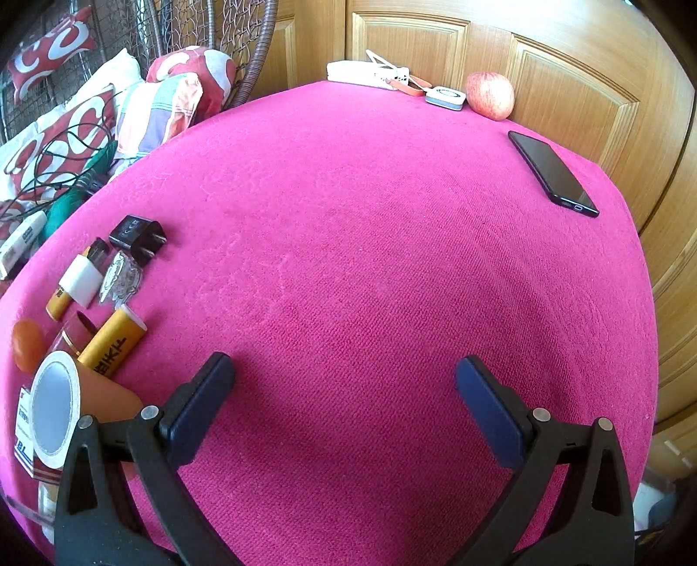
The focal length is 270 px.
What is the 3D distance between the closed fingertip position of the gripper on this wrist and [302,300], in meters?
0.03

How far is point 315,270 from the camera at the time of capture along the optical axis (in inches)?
5.63

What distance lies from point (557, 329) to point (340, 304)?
128 millimetres

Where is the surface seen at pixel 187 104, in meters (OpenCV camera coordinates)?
(-0.221, -0.252, 0.262)

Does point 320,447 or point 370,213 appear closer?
point 320,447

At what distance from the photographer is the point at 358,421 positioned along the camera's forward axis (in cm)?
9.8

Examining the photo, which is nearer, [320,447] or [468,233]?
[320,447]

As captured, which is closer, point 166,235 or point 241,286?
point 241,286

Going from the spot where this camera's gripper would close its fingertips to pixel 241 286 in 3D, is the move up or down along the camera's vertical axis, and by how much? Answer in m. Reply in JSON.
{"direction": "up", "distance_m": 0.034}

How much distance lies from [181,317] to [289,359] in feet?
0.22

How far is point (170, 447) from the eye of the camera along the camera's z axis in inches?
2.10

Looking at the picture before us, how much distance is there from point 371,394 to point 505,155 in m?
0.29

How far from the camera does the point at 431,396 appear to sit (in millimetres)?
104

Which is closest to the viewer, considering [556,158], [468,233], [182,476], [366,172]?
[182,476]

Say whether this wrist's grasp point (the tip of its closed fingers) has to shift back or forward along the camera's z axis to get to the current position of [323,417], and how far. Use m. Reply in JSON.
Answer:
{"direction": "back", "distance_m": 0.031}

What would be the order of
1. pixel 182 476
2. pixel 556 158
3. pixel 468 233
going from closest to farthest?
pixel 182 476, pixel 468 233, pixel 556 158

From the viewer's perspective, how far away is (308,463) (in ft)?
0.29

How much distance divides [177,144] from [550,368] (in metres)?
0.42

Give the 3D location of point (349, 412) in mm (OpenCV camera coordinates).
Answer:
(2, 52, 101)

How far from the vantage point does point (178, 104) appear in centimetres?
25.8

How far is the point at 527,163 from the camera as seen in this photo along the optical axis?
234mm

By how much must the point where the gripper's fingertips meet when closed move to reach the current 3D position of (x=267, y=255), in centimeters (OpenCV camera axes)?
(-4.5, -5.1, 1.8)

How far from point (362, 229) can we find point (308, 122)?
0.20 m

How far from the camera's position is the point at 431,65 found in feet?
1.16

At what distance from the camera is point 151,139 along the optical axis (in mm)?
281

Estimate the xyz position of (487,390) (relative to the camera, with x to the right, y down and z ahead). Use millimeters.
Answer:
(50, 37, 79)

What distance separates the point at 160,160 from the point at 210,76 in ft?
0.51
